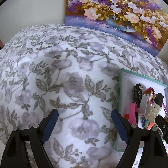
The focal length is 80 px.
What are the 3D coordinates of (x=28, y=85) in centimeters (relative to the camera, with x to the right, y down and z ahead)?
(-17.9, 0.1, 20.9)

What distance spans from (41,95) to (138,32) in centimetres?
50.7

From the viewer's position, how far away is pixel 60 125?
172 millimetres

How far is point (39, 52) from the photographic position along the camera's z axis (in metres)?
0.252

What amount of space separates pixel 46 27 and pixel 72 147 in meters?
0.596

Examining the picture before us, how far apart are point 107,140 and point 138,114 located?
0.111 m

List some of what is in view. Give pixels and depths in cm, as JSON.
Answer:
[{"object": "floral blanket", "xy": [59, 72], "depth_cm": 23.3}]

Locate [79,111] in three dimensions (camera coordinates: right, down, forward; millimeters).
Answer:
(-11, 69, 189)

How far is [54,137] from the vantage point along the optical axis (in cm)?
15.6

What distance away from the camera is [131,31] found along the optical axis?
0.289 m

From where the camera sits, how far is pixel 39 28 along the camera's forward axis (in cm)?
37.1

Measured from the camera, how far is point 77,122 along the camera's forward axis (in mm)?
178

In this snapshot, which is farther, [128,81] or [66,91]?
[128,81]

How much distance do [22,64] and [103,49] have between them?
328mm

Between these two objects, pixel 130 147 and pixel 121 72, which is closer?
pixel 130 147

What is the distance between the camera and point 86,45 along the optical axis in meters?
0.279

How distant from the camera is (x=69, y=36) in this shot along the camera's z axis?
31.9 cm

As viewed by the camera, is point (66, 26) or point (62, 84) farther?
point (66, 26)
